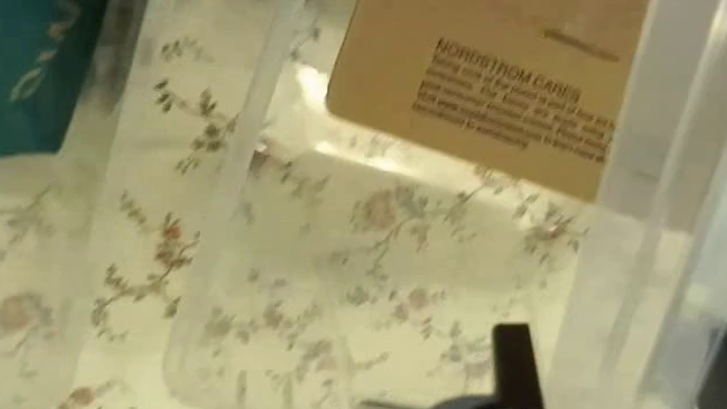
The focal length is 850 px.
Tell me the distance from the viewpoint to the cardboard Nordstrom box at 513,37. I need it in cm. Tell me briefly.
Roughly 51.3cm.
Tell me the distance from the viewpoint to the spot at pixel 355,148. I need it in cm. Tell me briefly.
Roughly 72.7cm.
Tell me the distance from the viewpoint to the spot at pixel 6,68. I need it in cm. Tell me briefly.
Roughly 44.7cm.
